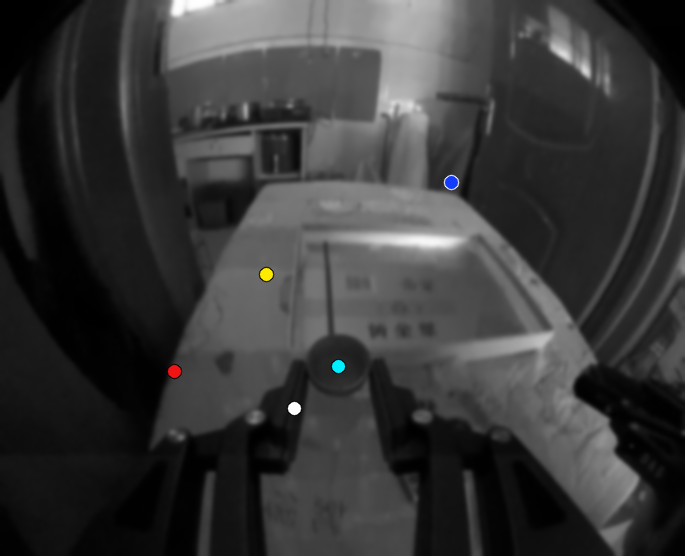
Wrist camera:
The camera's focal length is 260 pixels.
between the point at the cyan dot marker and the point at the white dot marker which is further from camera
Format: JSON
{"answer": "point at the cyan dot marker"}
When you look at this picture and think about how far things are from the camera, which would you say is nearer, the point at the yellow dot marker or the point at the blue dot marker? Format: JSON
{"answer": "point at the yellow dot marker"}
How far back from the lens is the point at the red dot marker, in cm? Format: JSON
{"answer_cm": 21.0}
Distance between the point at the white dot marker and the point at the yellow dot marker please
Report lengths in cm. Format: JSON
{"answer_cm": 26.7}
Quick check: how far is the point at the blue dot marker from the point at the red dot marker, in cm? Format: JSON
{"answer_cm": 158.6}
